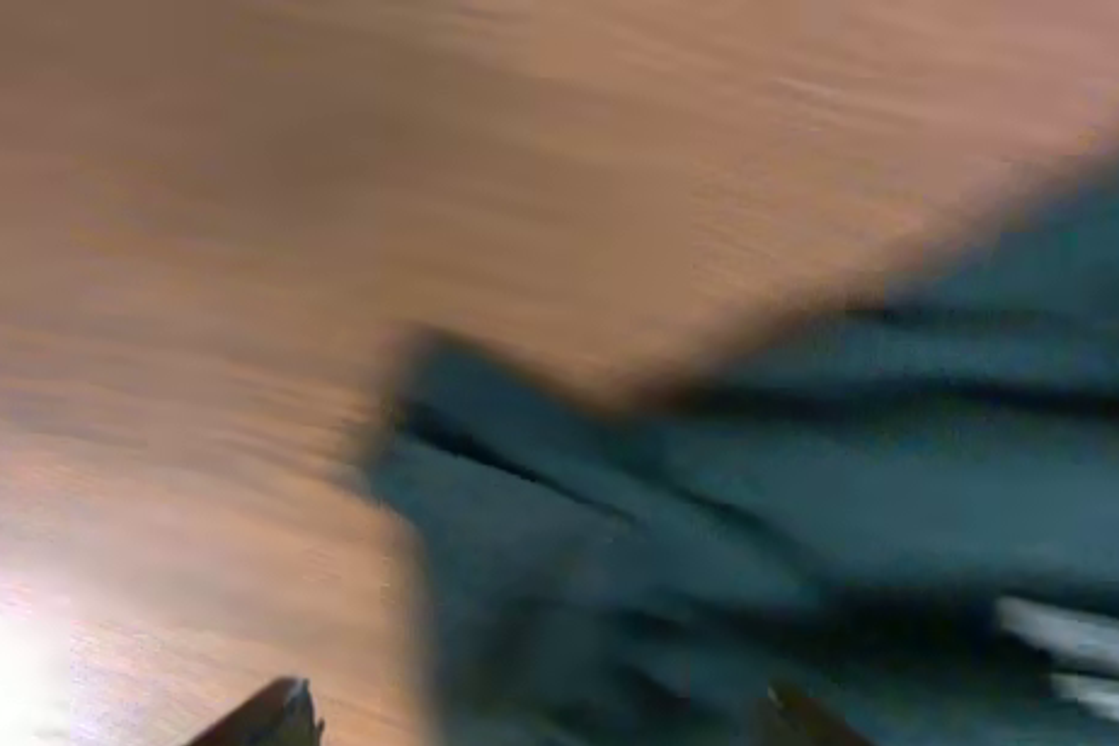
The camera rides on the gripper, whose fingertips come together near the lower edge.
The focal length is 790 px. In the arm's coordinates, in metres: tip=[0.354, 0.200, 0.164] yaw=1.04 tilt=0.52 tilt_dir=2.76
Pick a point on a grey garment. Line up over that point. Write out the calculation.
Grey garment: pixel (1023, 434)
Where the gripper would land: (573, 579)
Error right in the image ≈ 0.149 m
Error up in the image ≈ 0.049 m
Image right, in the arm's axes = (cos(yaw), sin(yaw)) = (cos(1.04), sin(1.04)) = (0.506, 0.862)
Image up, in the arm's axes = (-sin(yaw), cos(yaw)) = (-0.862, 0.506)
Move = error right × image right + error up × image up = 0.149 × (0.506, 0.862) + 0.049 × (-0.862, 0.506) = (0.033, 0.153) m
Target = tip + move = (0.354, 0.200) + (0.033, 0.153) = (0.387, 0.353) m
Length of the move = √(0.033² + 0.153²) = 0.157 m
Already lined up (within 0.02 m)? 0.157 ≥ 0.02, so no
